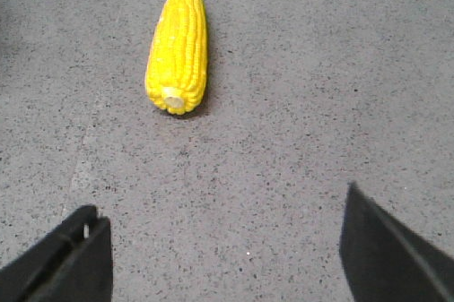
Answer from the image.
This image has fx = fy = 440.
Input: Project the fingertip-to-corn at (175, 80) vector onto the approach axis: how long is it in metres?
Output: 0.24 m
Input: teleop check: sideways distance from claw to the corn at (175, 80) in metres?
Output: left by 0.04 m
